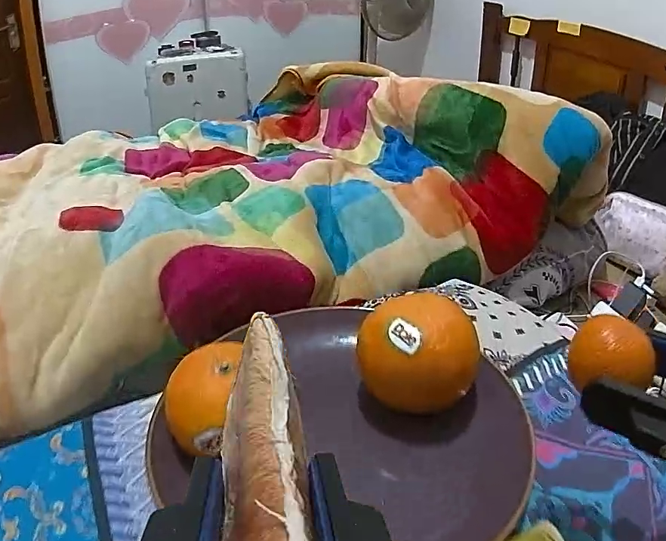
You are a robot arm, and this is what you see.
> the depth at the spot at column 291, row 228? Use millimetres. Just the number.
513
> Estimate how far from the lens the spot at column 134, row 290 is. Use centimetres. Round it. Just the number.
38
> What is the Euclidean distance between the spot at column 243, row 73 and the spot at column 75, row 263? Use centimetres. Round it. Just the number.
132
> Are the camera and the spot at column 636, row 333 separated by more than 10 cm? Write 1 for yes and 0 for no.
1
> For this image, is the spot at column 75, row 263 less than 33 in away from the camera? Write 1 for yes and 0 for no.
1
